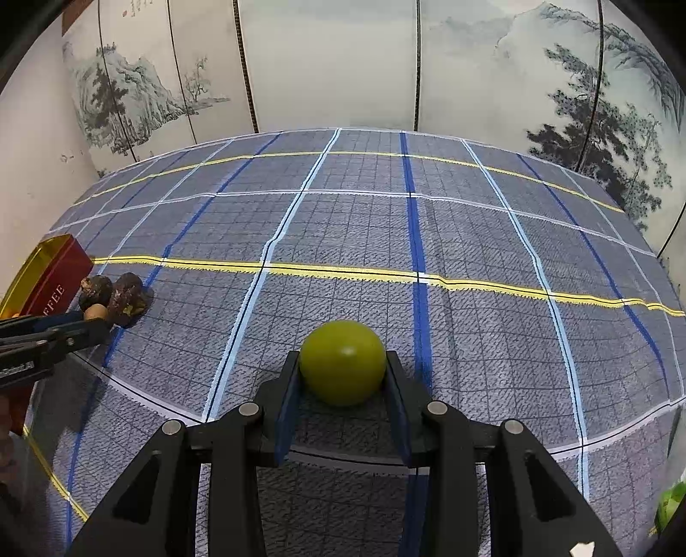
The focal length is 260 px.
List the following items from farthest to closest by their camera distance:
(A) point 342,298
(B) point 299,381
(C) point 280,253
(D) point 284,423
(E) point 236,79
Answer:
(E) point 236,79 → (C) point 280,253 → (A) point 342,298 → (B) point 299,381 → (D) point 284,423

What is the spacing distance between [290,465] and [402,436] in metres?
0.060

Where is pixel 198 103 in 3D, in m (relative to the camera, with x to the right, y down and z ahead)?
(-0.568, -0.754, 0.742)

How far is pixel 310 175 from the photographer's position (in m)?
0.265

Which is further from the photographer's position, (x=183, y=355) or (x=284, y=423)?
(x=183, y=355)

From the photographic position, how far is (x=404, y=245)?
0.600ft

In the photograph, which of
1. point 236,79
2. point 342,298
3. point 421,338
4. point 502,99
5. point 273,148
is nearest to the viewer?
point 421,338

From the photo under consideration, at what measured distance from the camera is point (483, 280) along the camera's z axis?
15.7cm

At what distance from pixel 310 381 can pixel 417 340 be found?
0.063m

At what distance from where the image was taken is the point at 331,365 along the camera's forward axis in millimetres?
95

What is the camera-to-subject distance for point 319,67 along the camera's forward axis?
527 mm

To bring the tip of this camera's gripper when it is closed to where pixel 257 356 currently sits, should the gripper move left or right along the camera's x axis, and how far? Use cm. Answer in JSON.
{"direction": "left", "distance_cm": 4.6}

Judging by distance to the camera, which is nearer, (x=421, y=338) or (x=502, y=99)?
(x=421, y=338)

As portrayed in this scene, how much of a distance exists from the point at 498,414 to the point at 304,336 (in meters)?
0.111

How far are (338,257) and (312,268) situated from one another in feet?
0.064

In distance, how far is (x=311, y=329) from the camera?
0.143 m

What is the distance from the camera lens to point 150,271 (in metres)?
0.186

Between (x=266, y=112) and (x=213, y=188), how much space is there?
57.6cm

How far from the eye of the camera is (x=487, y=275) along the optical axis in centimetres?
16.0

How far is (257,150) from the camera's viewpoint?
0.345 meters

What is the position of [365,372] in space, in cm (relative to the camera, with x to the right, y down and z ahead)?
(1.0, 3.0, 9.5)

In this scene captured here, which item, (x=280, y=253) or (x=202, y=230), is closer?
(x=280, y=253)

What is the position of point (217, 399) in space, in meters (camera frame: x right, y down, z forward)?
(-0.064, 0.056, 0.118)

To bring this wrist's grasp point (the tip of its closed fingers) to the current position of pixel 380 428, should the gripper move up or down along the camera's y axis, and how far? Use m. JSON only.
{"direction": "down", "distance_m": 0.025}

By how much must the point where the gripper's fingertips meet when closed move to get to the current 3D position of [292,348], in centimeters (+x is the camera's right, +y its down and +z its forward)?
(-2.6, -0.6, 0.7)

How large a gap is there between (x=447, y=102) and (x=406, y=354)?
0.713 metres

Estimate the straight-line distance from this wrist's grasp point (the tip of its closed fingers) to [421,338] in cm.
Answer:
4.4
